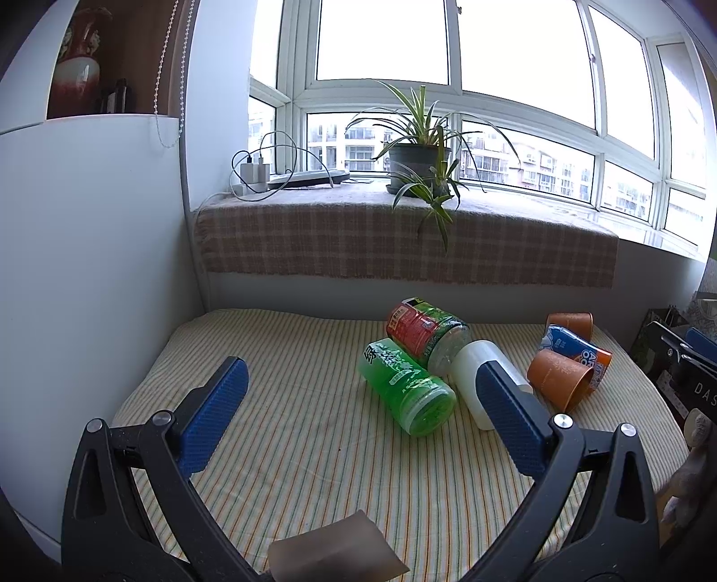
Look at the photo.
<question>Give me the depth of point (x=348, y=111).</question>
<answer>about 1036 mm</answer>
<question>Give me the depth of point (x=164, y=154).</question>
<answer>about 370 mm</answer>
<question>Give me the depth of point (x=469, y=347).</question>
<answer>about 314 mm</answer>
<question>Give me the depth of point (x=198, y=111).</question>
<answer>about 424 mm</answer>
